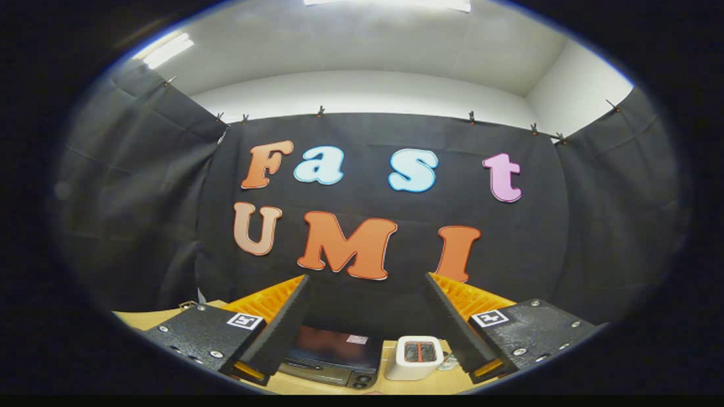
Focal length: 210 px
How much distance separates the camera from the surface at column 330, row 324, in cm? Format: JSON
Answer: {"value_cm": 76.0}
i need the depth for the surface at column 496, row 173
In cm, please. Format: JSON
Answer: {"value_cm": 82.7}
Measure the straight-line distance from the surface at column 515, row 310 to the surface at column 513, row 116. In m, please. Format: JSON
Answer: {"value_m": 2.580}
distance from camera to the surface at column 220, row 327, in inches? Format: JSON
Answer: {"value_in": 2.5}
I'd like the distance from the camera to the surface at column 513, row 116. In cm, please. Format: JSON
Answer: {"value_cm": 174.5}
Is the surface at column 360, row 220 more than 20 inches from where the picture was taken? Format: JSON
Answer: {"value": true}
